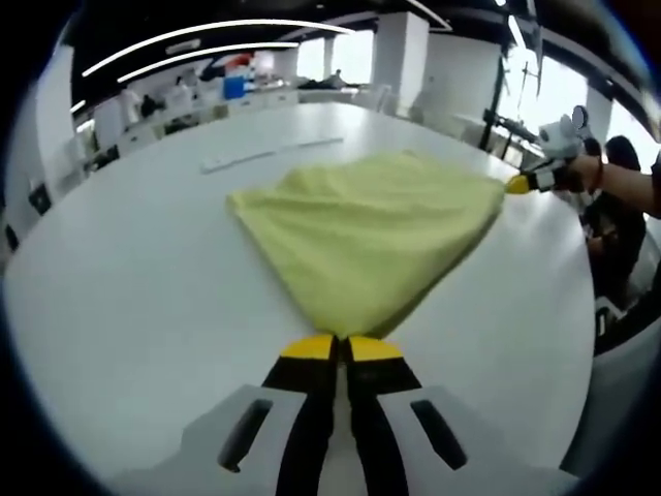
3D distance between the spot at pixel (368, 253) and the spot at pixel (209, 166):
31.8 cm
the spot at pixel (368, 253) distance from viewpoint:
16.6 cm
the spot at pixel (308, 251) depth from viewpoint:
17.1 cm
viewer distance to the spot at pixel (209, 166):
31.3 cm
distance the spot at pixel (510, 161) to the spot at pixel (416, 127):
167.2 cm
Distance (the spot at pixel (359, 336), the spot at pixel (308, 251)):
7.9 cm
